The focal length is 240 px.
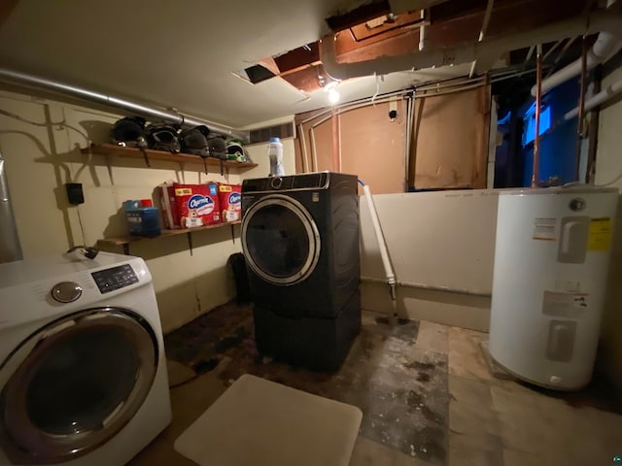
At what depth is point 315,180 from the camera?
1.46 metres

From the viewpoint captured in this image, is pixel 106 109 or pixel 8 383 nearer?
pixel 8 383

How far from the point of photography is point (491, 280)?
1.92m

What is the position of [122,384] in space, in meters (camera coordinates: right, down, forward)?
(-0.88, 0.71, 1.12)

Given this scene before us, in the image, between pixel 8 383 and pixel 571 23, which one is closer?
pixel 8 383

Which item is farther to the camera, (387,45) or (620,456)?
(387,45)

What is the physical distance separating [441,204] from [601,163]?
90cm

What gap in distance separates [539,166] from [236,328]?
3.11 m

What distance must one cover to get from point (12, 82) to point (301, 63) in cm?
171

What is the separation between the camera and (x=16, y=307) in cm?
79

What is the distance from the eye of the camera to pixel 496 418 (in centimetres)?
127

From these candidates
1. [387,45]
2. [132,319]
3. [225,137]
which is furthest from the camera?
[225,137]

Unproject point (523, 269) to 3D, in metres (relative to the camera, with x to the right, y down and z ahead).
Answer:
(1.22, 0.21, 1.39)

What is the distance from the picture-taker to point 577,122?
5.40 feet

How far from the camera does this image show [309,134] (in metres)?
2.66

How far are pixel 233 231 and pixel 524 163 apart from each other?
10.6 feet

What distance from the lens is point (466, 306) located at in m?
2.05

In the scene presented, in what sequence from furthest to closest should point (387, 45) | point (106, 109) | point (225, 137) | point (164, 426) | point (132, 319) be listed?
point (225, 137) → point (106, 109) → point (387, 45) → point (164, 426) → point (132, 319)

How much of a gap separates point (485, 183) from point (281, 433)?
2298mm

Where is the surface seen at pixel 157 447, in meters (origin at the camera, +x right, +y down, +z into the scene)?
(-0.77, 1.08, 1.21)

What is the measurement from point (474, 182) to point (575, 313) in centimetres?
114

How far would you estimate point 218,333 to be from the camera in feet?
7.19

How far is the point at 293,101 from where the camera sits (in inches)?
90.0
